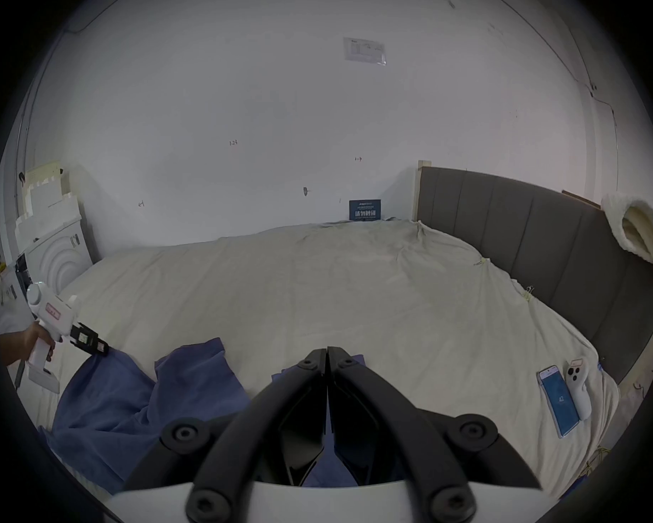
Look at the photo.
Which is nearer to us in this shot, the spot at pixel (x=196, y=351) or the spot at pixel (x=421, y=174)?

spot at pixel (x=196, y=351)

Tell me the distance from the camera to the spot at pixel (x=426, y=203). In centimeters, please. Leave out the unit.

87.2

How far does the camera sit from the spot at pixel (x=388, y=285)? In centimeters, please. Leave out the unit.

48.8

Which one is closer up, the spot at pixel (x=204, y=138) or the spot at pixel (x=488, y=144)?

spot at pixel (x=204, y=138)

